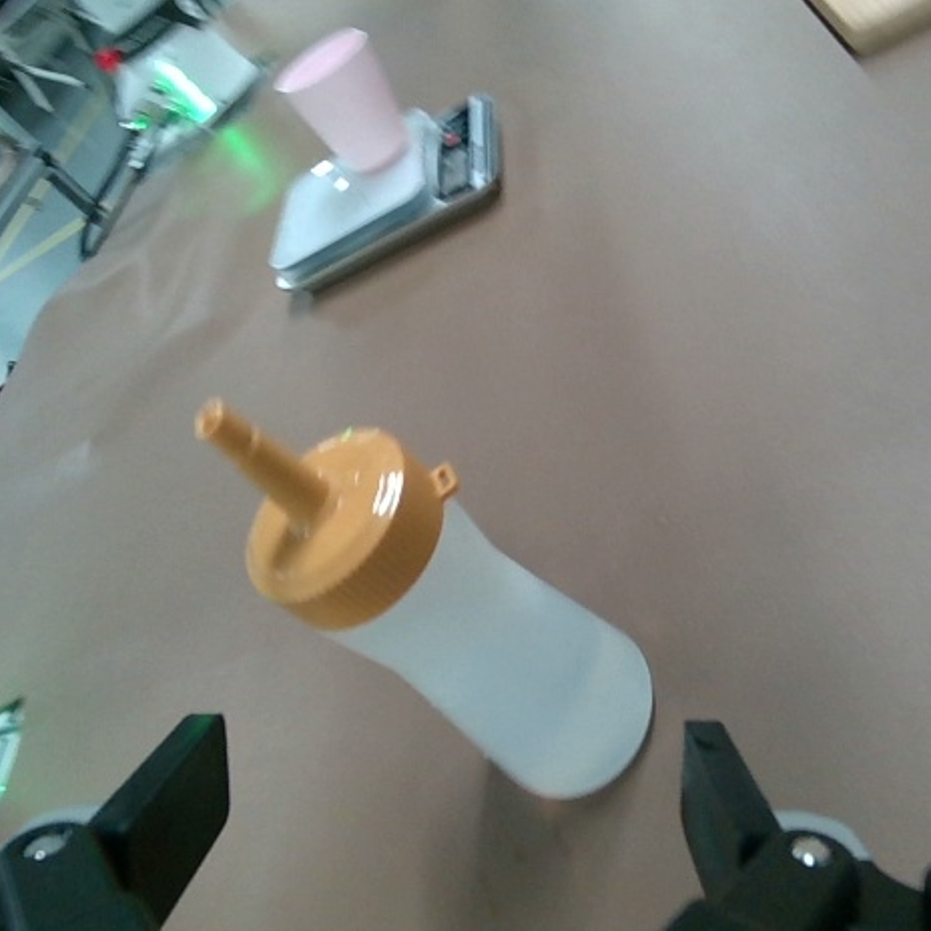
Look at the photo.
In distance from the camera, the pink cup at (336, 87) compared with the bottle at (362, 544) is farther.
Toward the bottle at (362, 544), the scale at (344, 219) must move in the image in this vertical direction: down.
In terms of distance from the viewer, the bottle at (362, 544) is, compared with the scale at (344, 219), closer.
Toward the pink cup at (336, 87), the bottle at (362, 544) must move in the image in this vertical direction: up.
